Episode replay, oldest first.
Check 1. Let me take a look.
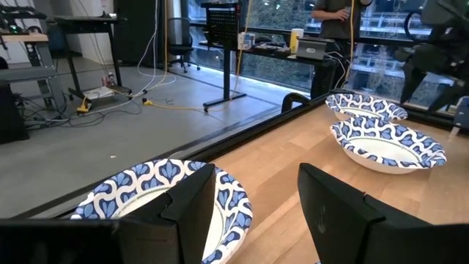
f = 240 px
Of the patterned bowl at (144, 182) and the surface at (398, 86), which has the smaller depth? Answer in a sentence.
Between the patterned bowl at (144, 182) and the surface at (398, 86), the lens is nearest to the patterned bowl at (144, 182).
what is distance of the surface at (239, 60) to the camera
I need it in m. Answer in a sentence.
Relative to the camera, the surface at (239, 60) sits at a depth of 3.59 metres.
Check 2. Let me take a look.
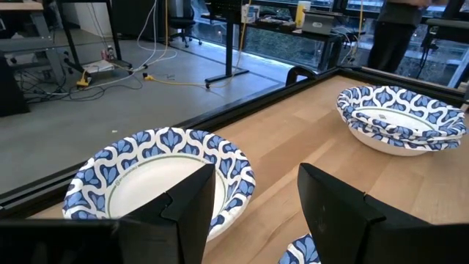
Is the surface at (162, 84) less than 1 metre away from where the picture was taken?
nope
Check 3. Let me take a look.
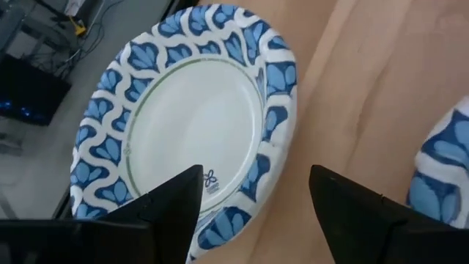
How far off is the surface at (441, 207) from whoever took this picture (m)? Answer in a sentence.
The image puts the surface at (441, 207) at a depth of 0.08 metres.
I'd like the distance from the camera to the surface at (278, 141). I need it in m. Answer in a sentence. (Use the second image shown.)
The surface at (278, 141) lies at roughly 0.40 metres from the camera.
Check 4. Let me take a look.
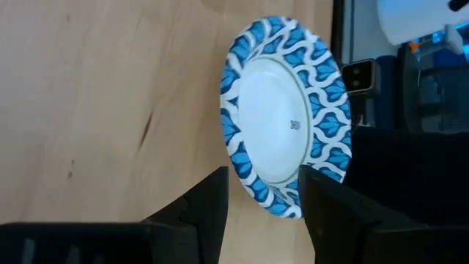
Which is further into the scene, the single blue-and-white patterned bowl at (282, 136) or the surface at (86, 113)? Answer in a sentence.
For the single blue-and-white patterned bowl at (282, 136) versus the surface at (86, 113), the deeper object is the single blue-and-white patterned bowl at (282, 136).
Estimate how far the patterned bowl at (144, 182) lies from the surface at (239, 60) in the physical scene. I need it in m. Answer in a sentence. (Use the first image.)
The distance separating the surface at (239, 60) and the patterned bowl at (144, 182) is roughly 3.49 metres.
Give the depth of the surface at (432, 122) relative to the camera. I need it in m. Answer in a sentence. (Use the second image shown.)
The depth of the surface at (432, 122) is 0.40 metres.
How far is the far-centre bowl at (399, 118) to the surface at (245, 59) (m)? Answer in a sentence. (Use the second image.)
distance from the far-centre bowl at (399, 118) to the surface at (245, 59) is roughly 3.64 metres
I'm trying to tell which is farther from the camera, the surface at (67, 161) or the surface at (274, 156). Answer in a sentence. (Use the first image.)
Measured from the camera, the farther of the surface at (67, 161) and the surface at (274, 156) is the surface at (67, 161).
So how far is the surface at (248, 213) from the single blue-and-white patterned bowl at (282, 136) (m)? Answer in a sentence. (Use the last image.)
From the surface at (248, 213) to the single blue-and-white patterned bowl at (282, 136) it is 0.09 metres.
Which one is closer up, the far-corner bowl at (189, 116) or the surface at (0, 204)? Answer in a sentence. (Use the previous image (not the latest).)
Checking the far-corner bowl at (189, 116) against the surface at (0, 204), the one with less depth is the far-corner bowl at (189, 116).
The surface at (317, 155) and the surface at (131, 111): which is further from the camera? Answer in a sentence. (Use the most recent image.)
Measured from the camera, the farther of the surface at (317, 155) and the surface at (131, 111) is the surface at (317, 155).
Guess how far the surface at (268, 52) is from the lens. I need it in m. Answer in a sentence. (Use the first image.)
The range from the camera to the surface at (268, 52) is 2.17 metres.
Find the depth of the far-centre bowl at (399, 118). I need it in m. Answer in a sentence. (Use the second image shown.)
The camera is separated from the far-centre bowl at (399, 118) by 0.45 metres.
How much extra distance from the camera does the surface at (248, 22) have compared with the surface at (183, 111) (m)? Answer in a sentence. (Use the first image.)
The additional distance from the camera to the surface at (248, 22), beyond the surface at (183, 111), is 0.86 metres.
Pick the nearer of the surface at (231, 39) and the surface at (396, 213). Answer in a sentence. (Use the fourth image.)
Comparing the surface at (231, 39) with the surface at (396, 213), the nearer to the camera is the surface at (396, 213).
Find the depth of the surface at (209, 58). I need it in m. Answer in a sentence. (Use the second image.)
Along the camera's viewing axis, the surface at (209, 58) is 3.78 metres out.
